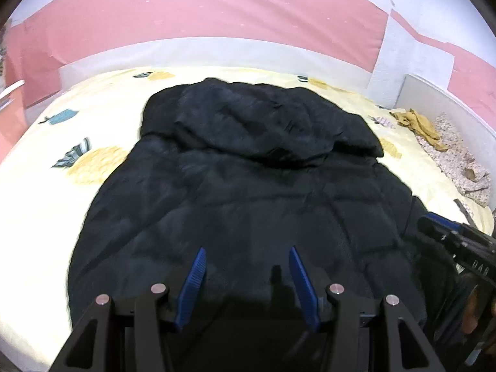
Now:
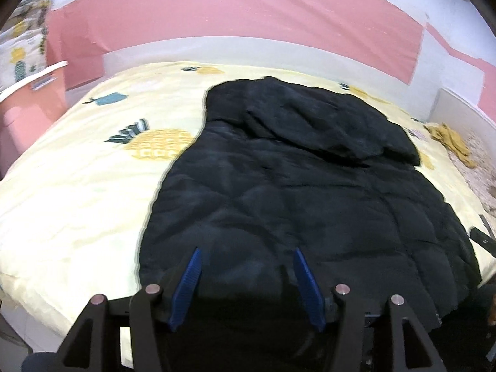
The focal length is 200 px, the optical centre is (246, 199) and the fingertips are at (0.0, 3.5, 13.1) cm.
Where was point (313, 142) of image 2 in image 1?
[248, 148]
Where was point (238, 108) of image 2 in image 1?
[170, 118]
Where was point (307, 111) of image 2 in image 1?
[241, 114]
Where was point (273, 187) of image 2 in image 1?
[194, 208]
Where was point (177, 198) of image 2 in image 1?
[97, 230]
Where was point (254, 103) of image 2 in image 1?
[186, 112]
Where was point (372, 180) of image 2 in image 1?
[320, 183]
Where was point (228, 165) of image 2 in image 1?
[148, 188]
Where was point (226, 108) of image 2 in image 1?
[160, 119]
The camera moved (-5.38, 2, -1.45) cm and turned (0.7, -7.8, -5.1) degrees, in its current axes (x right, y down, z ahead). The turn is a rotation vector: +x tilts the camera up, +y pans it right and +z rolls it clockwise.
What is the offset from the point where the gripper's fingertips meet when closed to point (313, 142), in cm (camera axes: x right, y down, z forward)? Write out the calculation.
Same point in image 1: (248, 148)
Lens distortion: too large to triangulate
Depth ≈ 27.4 cm
Right of the camera ≈ 9.9 cm
Down from the camera ≈ -8.3 cm
Offset = (right, down, depth) - fingertips = (9.9, -8.3, 27.4) - (0.0, 3.5, 13.1) = (9.9, -11.8, 14.3) cm
Would the fingertips close on that exact spot? no
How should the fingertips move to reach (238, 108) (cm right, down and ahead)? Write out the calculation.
Same point in image 1: (170, 118)
Lens distortion: too large to triangulate
Depth ≈ 31.0 cm
Right of the camera ≈ -1.3 cm
Down from the camera ≈ -15.3 cm
Offset = (right, down, depth) - fingertips = (-1.3, -15.3, 31.0) - (0.0, 3.5, 13.1) = (-1.3, -18.8, 17.9) cm
Would the fingertips close on that exact spot? no
